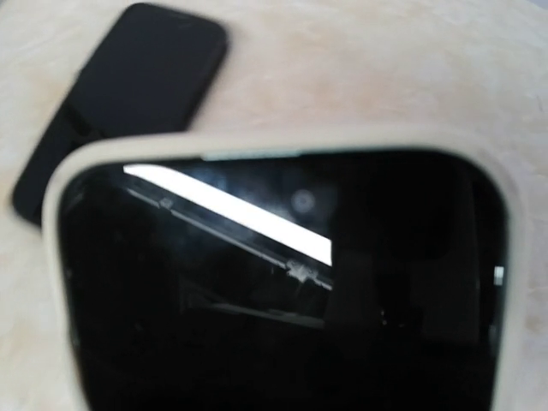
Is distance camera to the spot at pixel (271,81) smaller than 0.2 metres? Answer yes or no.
No
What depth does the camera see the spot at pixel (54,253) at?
Depth: 0.217 metres.
